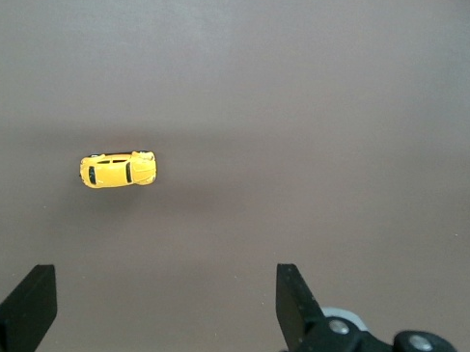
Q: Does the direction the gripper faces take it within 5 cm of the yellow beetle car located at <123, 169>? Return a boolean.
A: False
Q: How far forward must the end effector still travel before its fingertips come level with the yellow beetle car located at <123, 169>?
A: 346 mm
